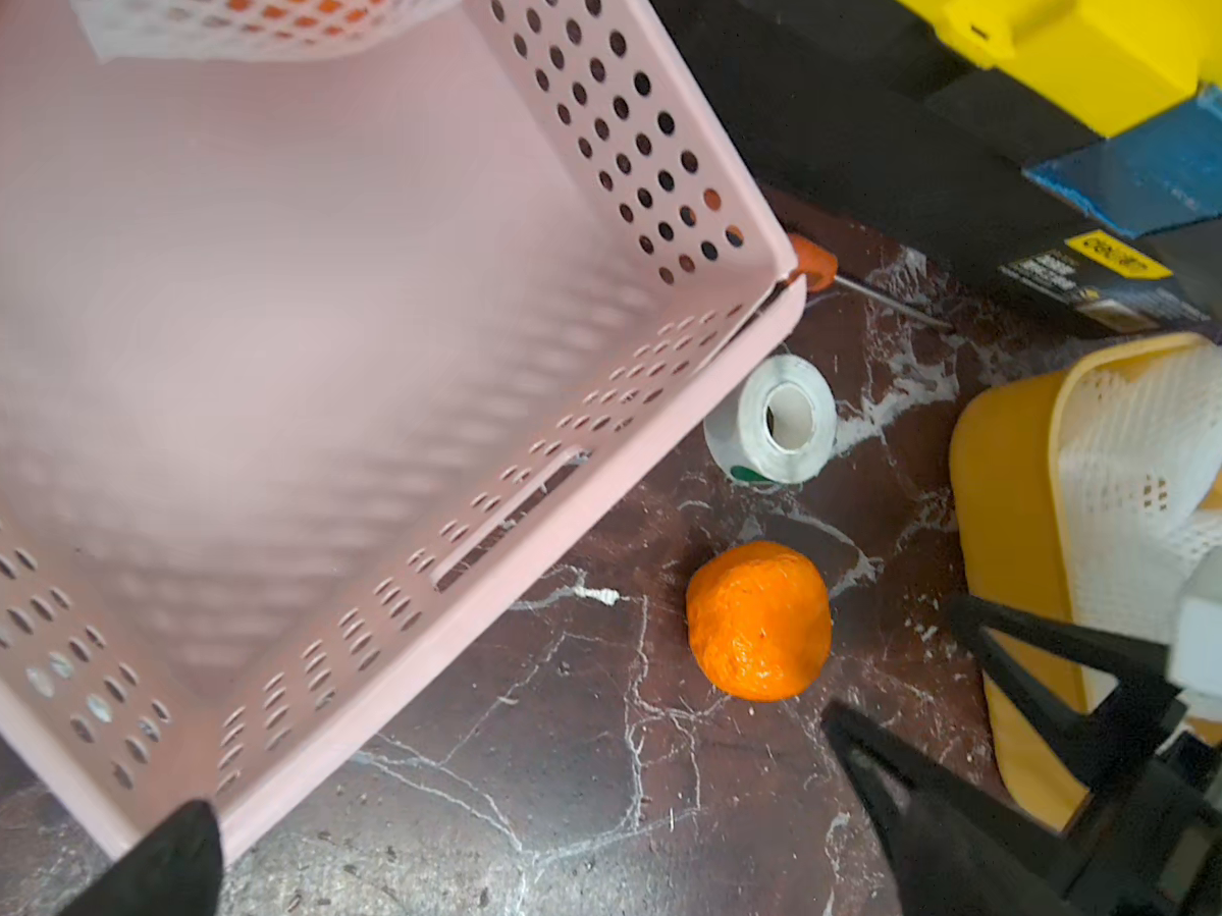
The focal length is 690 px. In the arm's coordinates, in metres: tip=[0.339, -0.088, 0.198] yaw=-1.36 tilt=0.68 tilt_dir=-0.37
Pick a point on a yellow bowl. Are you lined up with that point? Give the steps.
Yellow bowl: at (1002, 506)
Where the gripper would land if lowered straight down: (411, 669)
Gap right in the picture ≈ 0.297 m
Gap up in the picture ≈ 0.039 m
Picture right, in the arm's axes = (cos(yaw), sin(yaw)) = (cos(-1.36), sin(-1.36)) = (0.209, -0.978)
Picture up, in the arm's axes = (-sin(yaw), cos(yaw)) = (0.978, 0.209)
Move = gap right · picture right + gap up · picture up = 0.297 · (0.209, -0.978) + 0.039 · (0.978, 0.209) = (0.100, -0.282) m
Goal = tip + move = (0.339, -0.088) + (0.100, -0.282) = (0.439, -0.370) m
Distance to move = √(0.100² + (-0.282)²) = 0.299 m
Lined up (within 0.02 m)? 0.299 ≥ 0.02, so no
